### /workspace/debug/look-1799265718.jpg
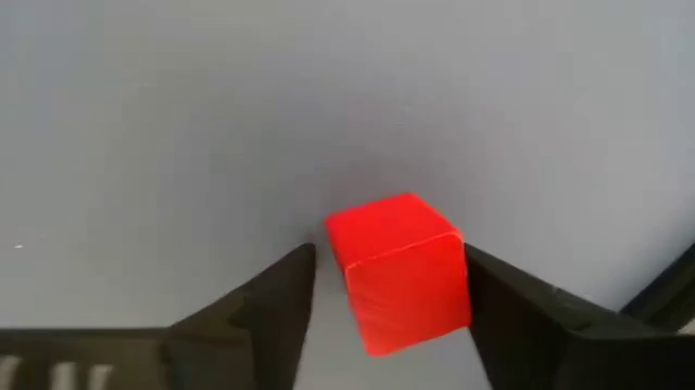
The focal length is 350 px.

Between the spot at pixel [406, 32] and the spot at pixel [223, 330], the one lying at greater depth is the spot at pixel [406, 32].
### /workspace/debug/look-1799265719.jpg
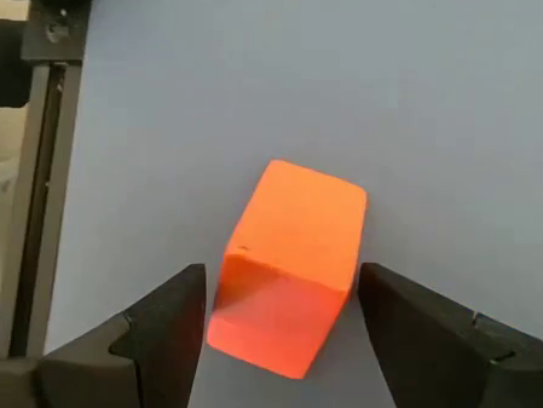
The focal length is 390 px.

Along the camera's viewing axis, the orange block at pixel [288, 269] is 0.088 meters out.
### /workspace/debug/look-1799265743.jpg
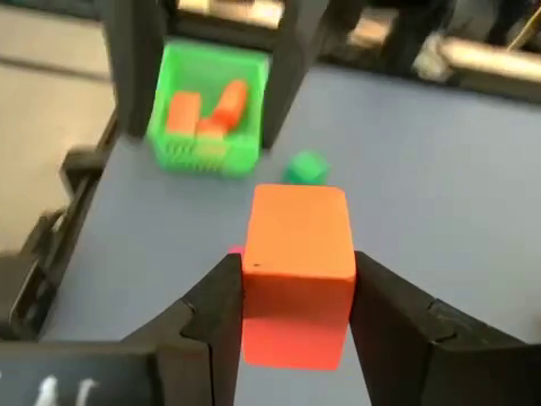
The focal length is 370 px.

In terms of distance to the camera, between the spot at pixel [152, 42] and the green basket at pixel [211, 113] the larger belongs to the green basket at pixel [211, 113].
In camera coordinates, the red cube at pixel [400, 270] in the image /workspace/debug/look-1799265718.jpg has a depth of 0.078 meters.
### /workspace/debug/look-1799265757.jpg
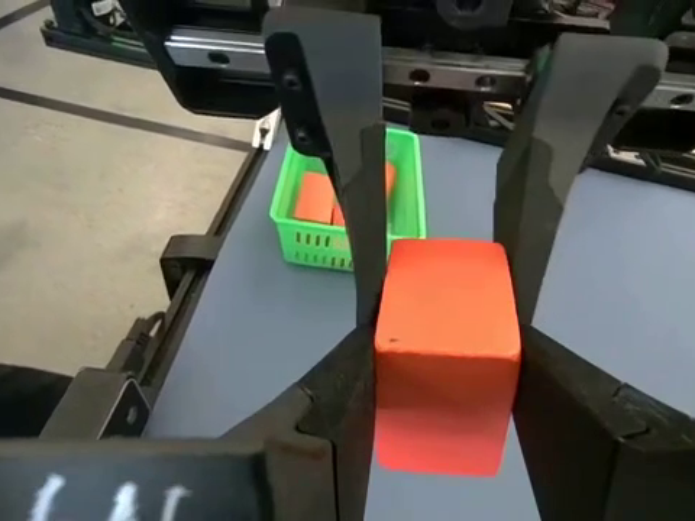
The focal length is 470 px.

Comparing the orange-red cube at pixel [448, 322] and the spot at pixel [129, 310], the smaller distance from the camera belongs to the orange-red cube at pixel [448, 322].
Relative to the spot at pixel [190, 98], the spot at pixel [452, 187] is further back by 0.318 meters.
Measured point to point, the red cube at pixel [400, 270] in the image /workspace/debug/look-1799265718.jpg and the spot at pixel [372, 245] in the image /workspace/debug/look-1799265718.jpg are 0.008 meters apart.
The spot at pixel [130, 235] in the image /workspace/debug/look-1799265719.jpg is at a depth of 0.121 meters.
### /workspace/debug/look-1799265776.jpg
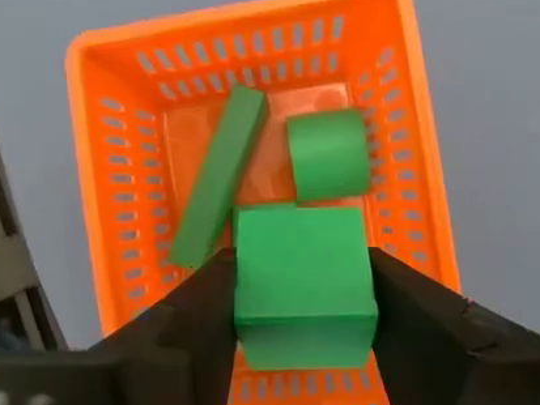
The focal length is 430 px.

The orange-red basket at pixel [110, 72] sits 0.149 meters from the camera.
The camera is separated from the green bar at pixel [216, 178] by 0.169 meters.
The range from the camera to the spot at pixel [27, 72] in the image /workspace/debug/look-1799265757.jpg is 1.987 meters.
